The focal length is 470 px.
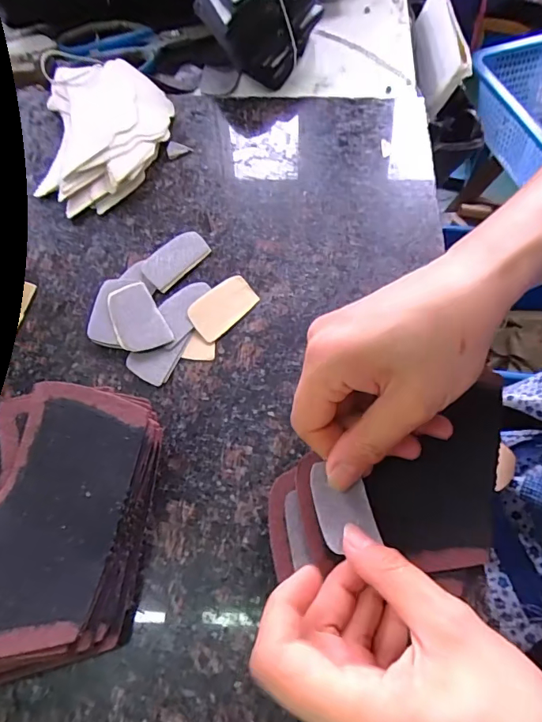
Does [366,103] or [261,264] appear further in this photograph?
[366,103]

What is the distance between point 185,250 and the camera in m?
0.329

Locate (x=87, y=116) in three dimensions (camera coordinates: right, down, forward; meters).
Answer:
(-0.147, -0.196, 0.375)

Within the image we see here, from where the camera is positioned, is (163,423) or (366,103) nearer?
(163,423)

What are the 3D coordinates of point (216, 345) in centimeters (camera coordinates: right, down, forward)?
(-3.5, -1.0, 29.9)

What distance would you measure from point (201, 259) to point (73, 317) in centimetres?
9.5

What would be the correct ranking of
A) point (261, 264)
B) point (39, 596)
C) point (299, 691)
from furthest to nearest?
point (261, 264), point (39, 596), point (299, 691)

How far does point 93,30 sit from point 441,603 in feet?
1.903

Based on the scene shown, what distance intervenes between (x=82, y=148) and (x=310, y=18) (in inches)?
9.89

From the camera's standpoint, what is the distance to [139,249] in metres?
0.336

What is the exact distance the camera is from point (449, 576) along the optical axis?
23.3 centimetres

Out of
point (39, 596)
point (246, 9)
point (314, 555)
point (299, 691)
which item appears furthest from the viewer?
point (246, 9)

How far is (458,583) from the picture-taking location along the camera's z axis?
23.1 cm

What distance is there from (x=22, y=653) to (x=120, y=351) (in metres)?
0.164

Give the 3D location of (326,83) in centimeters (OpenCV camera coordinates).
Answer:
(5.4, -26.8, 45.3)

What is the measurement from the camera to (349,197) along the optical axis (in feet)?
1.163

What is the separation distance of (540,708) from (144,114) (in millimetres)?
434

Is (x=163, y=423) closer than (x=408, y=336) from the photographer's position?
No

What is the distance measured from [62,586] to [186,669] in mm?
72

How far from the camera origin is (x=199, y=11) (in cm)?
40.5

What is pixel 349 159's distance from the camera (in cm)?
37.2

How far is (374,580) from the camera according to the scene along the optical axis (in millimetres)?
207

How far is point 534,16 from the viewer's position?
1.077m
